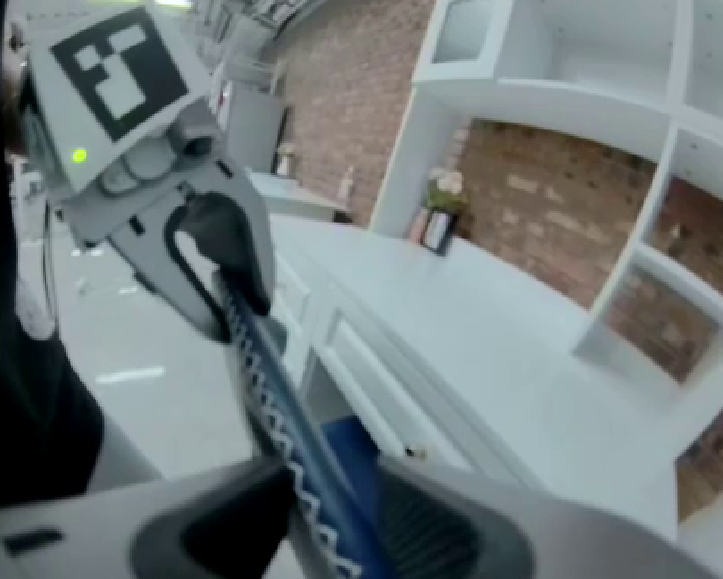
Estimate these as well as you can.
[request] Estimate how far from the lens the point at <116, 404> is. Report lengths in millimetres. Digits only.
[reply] 719
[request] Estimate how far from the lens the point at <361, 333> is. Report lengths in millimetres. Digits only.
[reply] 410
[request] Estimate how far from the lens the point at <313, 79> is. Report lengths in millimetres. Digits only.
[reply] 2043
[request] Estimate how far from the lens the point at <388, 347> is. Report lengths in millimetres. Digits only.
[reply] 358
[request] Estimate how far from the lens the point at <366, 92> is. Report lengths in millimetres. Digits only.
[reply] 1485
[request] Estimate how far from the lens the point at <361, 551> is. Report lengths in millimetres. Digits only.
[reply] 69
